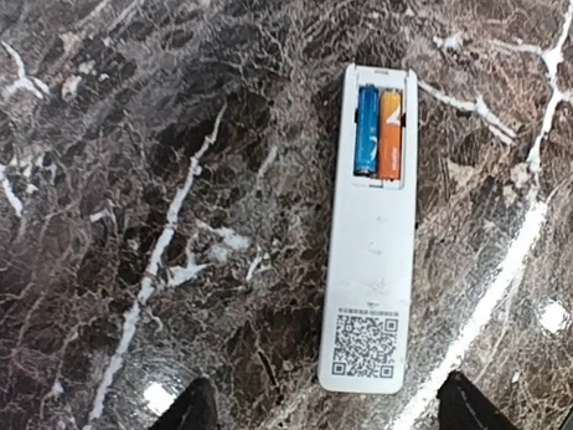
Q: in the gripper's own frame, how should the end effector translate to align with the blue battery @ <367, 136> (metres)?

Approximately 0.019 m to the right and 0.024 m up.

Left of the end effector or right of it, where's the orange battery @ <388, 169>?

Right for the orange battery @ <388, 169>.

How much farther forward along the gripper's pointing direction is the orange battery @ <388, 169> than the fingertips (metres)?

Estimated 0.109 m.

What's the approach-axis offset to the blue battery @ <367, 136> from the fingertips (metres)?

0.119 m or so.

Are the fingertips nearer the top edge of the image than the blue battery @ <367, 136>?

No.

